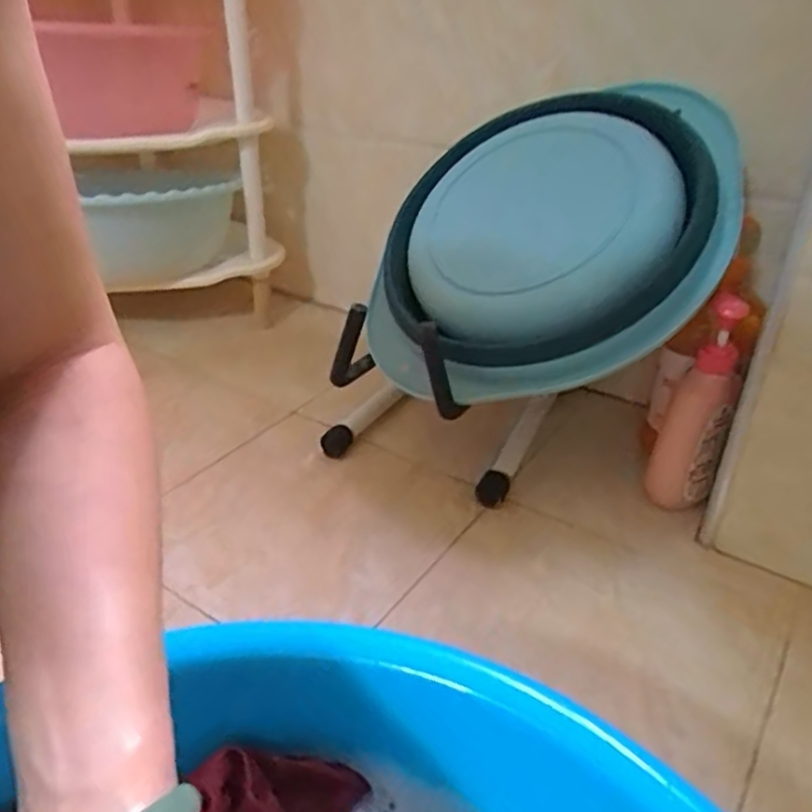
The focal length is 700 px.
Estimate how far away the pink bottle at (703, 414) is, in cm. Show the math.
Edge pixels: (736, 295), (667, 509)
Actual size ~ 22.9 cm
Size in the image = sqrt((736 - 667)**2 + (509 - 295)**2) = 225 px
Distance = focal length * actual size / size in the image = 700 * 22.9 / 225 = 71.2 cm
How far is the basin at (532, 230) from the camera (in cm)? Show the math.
Edge pixels: (385, 244), (737, 244)
Actual size ~ 35.2 cm
Size in the image = 737 - 385 = 352 px
Distance = focal length * actual size / size in the image = 700 * 35.2 / 352 = 70.0 cm
